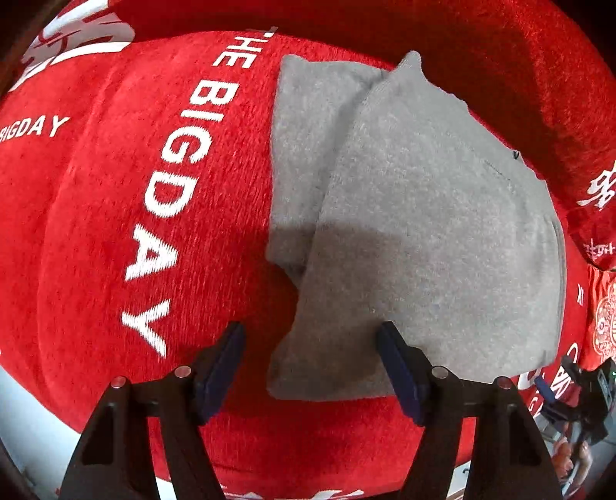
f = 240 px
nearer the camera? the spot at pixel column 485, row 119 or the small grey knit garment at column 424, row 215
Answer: small grey knit garment at column 424, row 215
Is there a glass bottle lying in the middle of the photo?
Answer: No, there isn't.
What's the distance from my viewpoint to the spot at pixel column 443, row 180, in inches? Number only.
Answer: 5.5
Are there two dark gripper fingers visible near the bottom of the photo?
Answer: Yes, there are two.
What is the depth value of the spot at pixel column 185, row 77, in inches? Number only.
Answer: 4.9
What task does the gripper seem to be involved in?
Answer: It seems to be folding or handling a piece of cloth.
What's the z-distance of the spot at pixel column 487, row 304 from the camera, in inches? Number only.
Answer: 5.5
